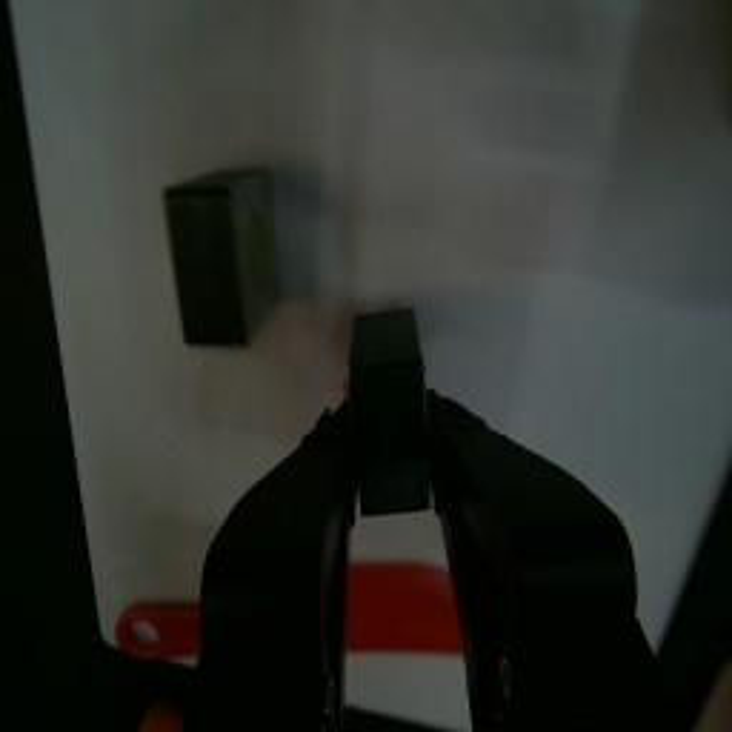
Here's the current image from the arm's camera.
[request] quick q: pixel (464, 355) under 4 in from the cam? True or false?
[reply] False
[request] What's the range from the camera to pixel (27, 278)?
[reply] 7.3 in
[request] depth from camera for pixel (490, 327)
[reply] 7.0 in
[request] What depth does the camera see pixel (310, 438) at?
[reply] 4.5 in
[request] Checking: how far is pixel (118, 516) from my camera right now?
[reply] 8.8 in
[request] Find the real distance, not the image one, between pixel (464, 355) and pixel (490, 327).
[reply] 0.5 in
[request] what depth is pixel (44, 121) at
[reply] 6.6 in
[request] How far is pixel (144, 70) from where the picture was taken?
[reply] 6.2 in
